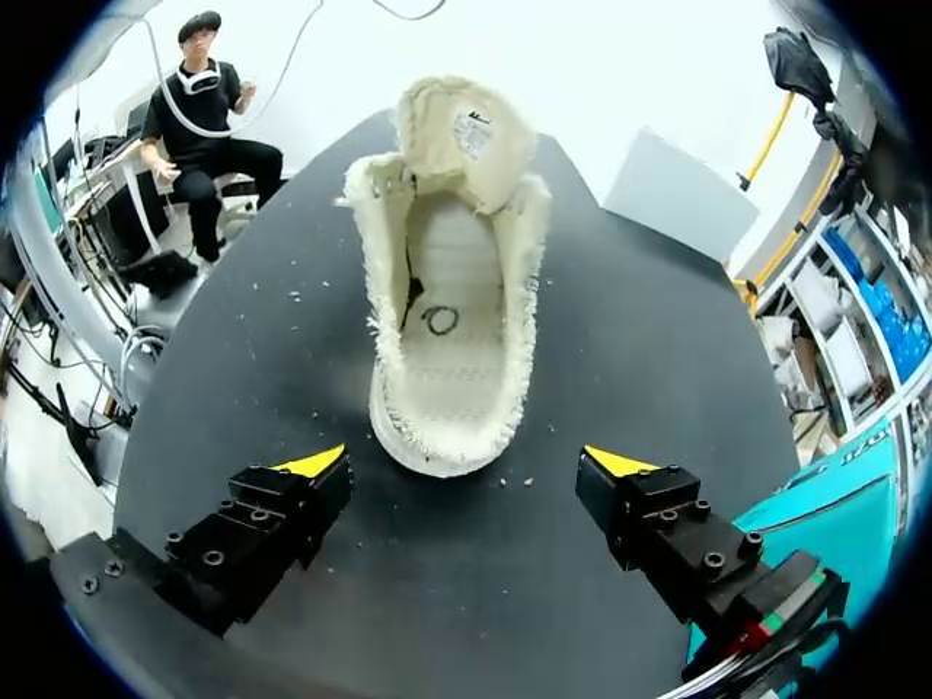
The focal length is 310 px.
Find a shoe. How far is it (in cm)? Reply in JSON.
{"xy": [447, 278], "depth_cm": 20.6}
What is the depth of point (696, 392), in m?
0.216
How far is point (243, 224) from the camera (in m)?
1.258
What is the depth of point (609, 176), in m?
0.352
